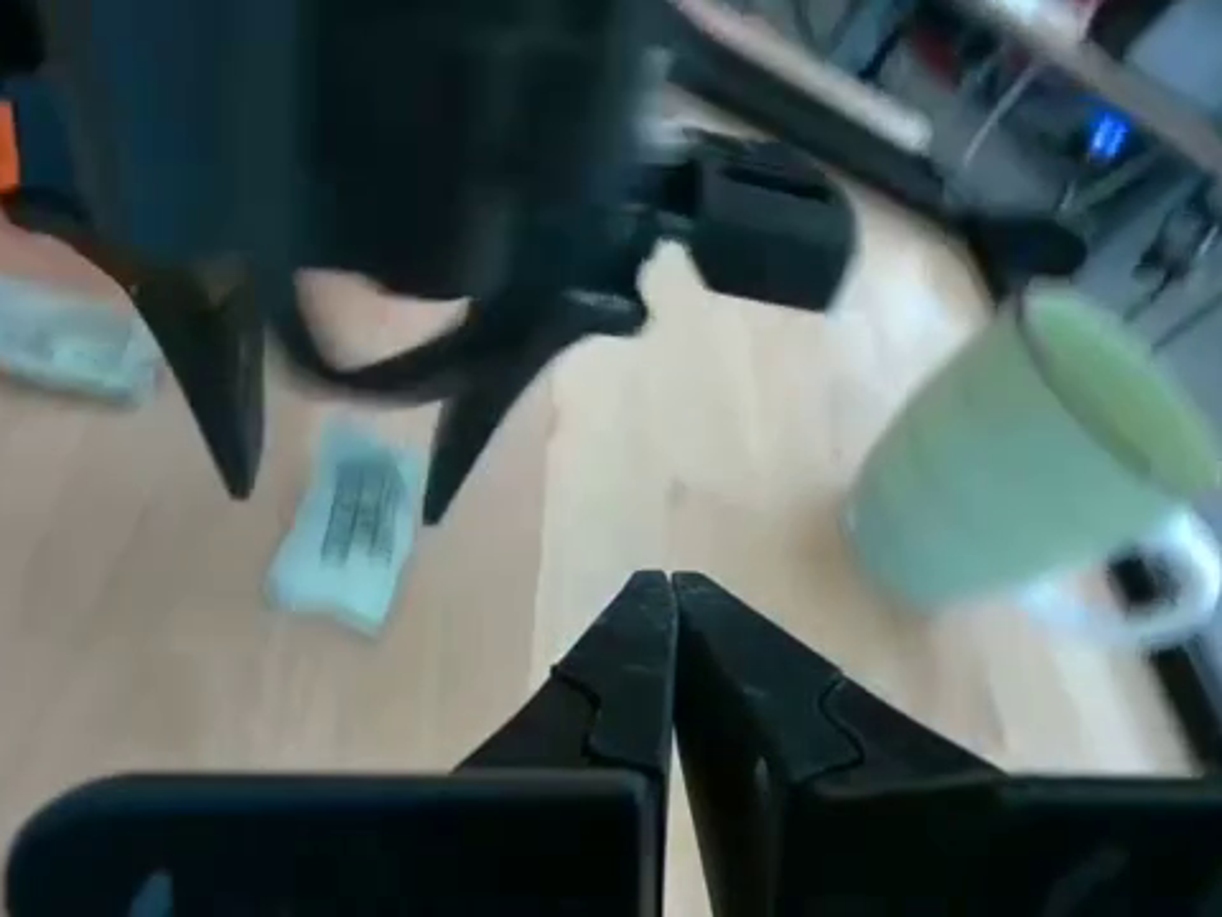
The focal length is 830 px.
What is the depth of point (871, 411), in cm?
38.8
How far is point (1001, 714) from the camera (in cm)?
30.7
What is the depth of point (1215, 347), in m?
3.60
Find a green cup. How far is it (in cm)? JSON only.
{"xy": [1047, 449], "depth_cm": 24.7}
